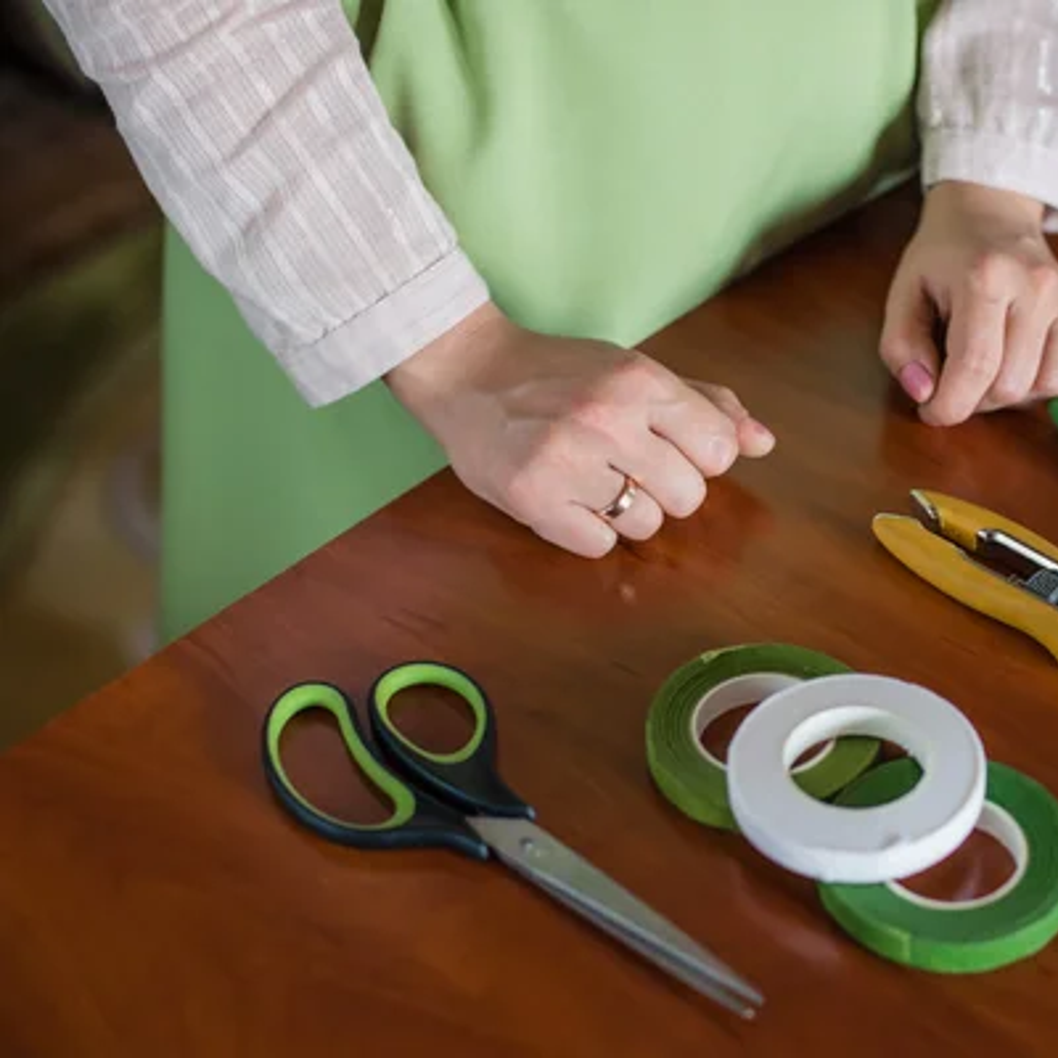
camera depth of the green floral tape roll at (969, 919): 89.8 cm
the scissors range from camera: 92.2 cm
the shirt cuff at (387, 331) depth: 106.9 cm
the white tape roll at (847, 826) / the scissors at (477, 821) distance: 12.1 cm
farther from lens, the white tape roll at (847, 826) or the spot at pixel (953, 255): the spot at pixel (953, 255)
